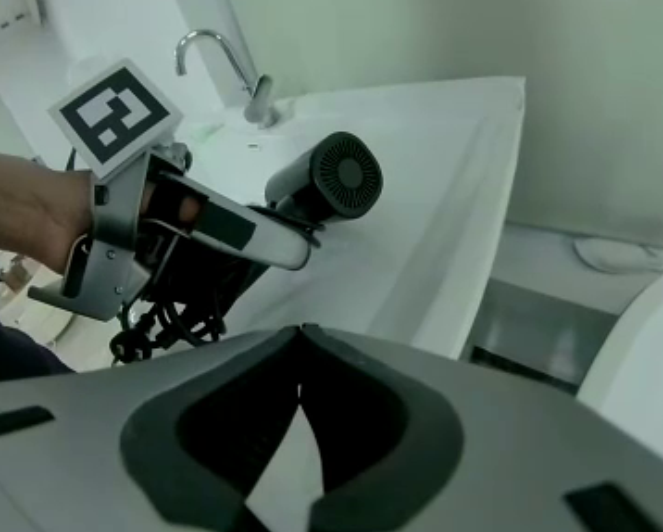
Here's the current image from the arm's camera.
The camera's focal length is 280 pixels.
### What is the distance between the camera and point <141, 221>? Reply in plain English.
Approximately 0.141 m.

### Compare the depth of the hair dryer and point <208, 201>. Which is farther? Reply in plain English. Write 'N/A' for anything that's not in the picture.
It would be the hair dryer.

